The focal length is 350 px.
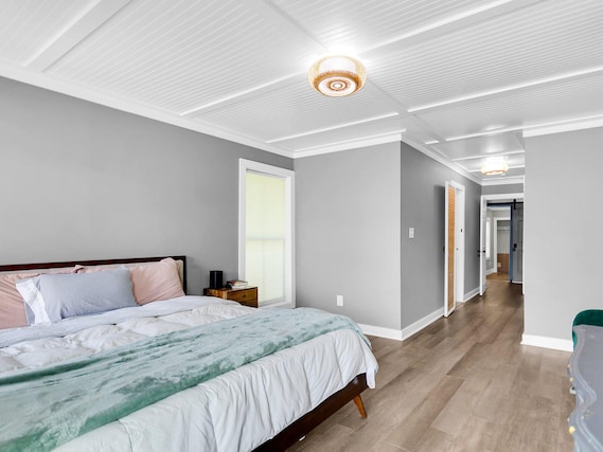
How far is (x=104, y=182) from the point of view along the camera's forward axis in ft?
10.4

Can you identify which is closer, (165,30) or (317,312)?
(165,30)

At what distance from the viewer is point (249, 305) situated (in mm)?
4006

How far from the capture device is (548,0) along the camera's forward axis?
174 cm

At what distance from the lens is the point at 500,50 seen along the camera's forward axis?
7.30 ft

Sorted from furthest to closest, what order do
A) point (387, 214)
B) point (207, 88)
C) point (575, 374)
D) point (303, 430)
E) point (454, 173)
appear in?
point (454, 173) > point (387, 214) > point (207, 88) > point (303, 430) > point (575, 374)

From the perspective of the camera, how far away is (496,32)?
6.64 ft

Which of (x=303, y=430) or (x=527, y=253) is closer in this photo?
(x=303, y=430)

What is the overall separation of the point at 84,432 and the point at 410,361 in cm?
307

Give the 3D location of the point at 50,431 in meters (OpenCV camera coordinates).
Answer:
(-0.77, 0.63, 1.11)

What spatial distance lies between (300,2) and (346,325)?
199 cm

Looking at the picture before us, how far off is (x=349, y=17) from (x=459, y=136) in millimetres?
2833

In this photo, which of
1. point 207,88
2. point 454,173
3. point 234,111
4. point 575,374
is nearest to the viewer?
point 575,374

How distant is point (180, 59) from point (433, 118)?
248cm

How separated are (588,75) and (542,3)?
1228 millimetres

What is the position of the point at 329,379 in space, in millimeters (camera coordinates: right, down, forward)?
(167, 916, 2085)

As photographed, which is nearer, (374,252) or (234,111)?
(234,111)

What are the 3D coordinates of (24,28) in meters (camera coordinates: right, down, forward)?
(-1.68, -1.20, 2.20)

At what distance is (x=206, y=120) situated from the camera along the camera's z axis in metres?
3.83

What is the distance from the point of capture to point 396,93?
2980 mm

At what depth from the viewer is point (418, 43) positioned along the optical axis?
2165 mm

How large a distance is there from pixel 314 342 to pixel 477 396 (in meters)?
1.63

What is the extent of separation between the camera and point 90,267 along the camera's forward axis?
9.72 feet
